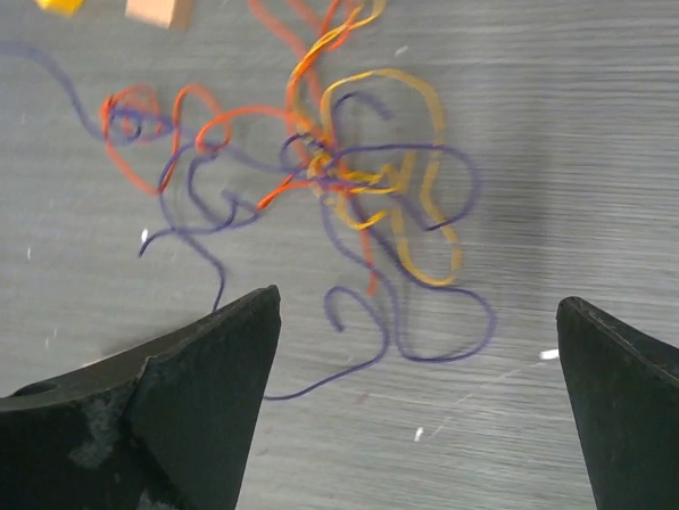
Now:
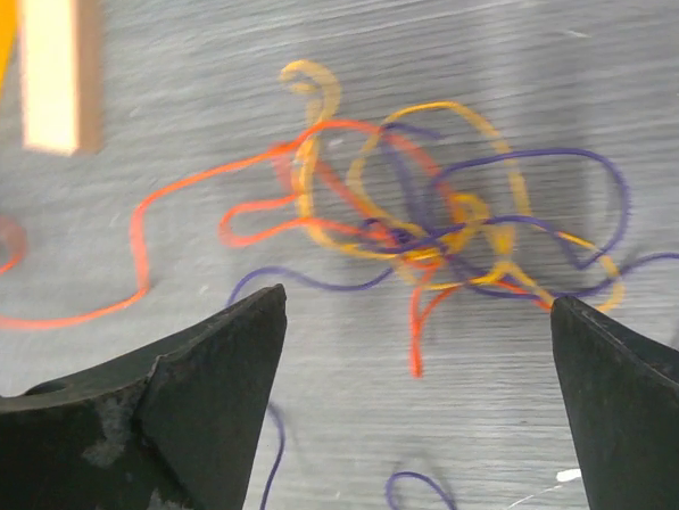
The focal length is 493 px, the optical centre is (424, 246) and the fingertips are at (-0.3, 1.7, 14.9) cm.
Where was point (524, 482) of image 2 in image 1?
[514, 358]
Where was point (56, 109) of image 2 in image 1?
out of view
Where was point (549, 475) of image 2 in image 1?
[535, 353]
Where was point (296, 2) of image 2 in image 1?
out of view
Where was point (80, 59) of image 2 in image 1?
out of view
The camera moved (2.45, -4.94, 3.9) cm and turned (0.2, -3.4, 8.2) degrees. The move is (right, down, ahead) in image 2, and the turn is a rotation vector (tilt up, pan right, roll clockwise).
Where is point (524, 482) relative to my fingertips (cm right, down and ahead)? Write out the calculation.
Same point in image 1: (514, 358)
Lens distortion: small
With the camera's turn undone = (514, 358) rotated by (-0.2, 3.4, -8.2) degrees = (560, 345)
Shift in y = 345 - 482 = -137 px
Pixels from centre = 345 - 246 = 99 px
Depth = (focal length × move down - pixels from centre × move ahead) / shift = (493 × (-4.94) - 99 × 3.9) / (-137) = (-2435.42 - 386.1) / (-137) = -2821.52 / (-137) = 20.6 cm
Right of the camera = (x - centre x) × depth / focal length = (524 - 424) × 20.6 / 493 = 4.2 cm
Down from the camera = (y - centre y) × depth / focal length = (482 - 246) × 20.6 / 493 = 9.9 cm
Offset = (right, down, depth) - fingertips = (4.2, 9.9, 20.6) - (-0.3, 1.7, 14.9) = (4.5, 8.2, 5.7) cm
If I closed now, would that point be between the fingertips? no
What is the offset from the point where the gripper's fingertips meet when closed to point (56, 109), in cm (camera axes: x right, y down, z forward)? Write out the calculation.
Same point in image 1: out of view, so can't triangulate
Depth ≈ 20.4 cm
Right of the camera ≈ -15.5 cm
Down from the camera ≈ -5.7 cm
Offset = (right, down, depth) - fingertips = (-15.5, -5.7, 20.4) - (-0.3, 1.7, 14.9) = (-15.2, -7.4, 5.5) cm
If I closed now, would that point be between the fingertips? no
